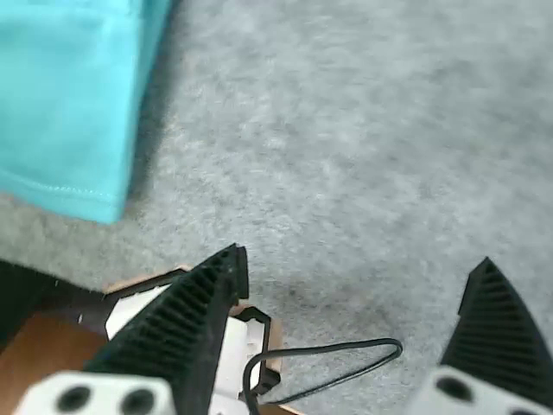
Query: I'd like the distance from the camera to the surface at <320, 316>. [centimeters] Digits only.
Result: 24.9
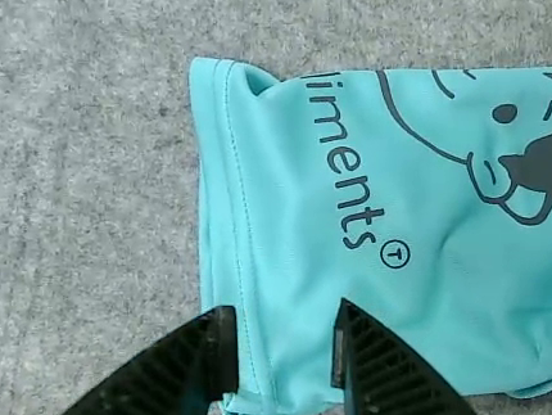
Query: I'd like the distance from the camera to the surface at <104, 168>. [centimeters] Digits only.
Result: 24.0
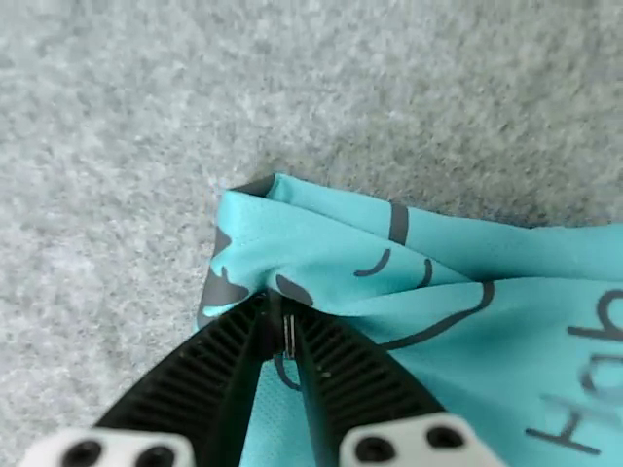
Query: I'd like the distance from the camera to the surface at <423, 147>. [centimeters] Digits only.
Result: 11.3
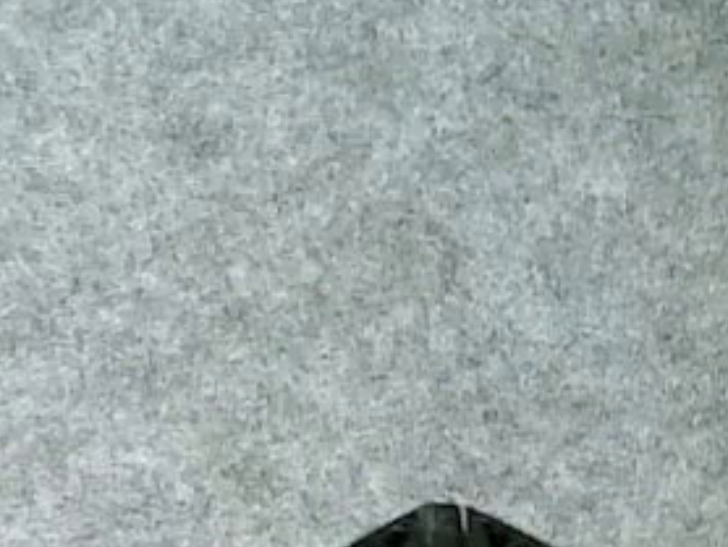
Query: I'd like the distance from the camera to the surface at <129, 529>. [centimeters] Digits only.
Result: 24.6
